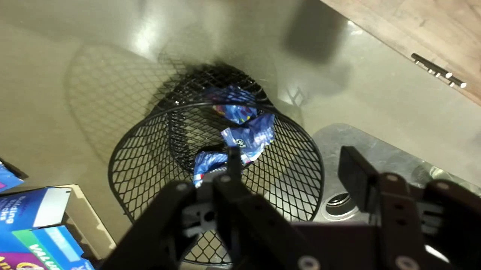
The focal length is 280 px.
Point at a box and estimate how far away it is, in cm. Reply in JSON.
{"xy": [54, 234], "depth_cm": 31.3}
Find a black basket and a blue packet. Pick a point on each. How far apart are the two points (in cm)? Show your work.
Black basket: at (156, 151), depth: about 33.3 cm
Blue packet: at (211, 160), depth: about 31.5 cm
Difference across the image: about 6.9 cm
Depth difference = 33.3 - 31.5 = 1.8 cm
Straight-line distance = sqrt(difference across the image^2 + depth difference^2) = sqrt(6.9^2 + 1.8^2) = 7.1 cm
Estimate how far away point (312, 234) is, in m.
0.089
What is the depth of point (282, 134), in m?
0.319
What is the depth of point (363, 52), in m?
0.285
